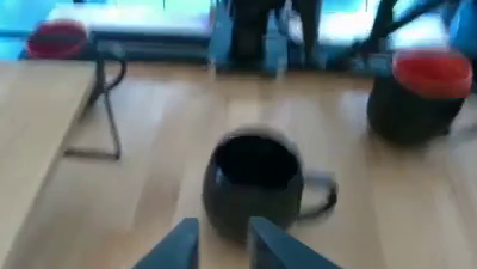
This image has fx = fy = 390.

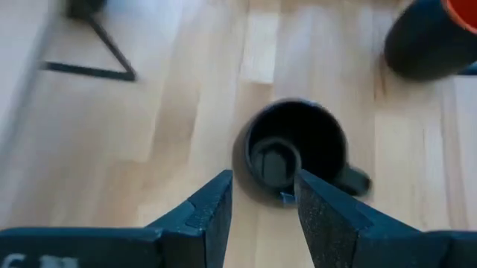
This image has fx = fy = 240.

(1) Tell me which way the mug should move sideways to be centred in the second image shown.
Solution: left
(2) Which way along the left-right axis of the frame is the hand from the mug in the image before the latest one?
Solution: left
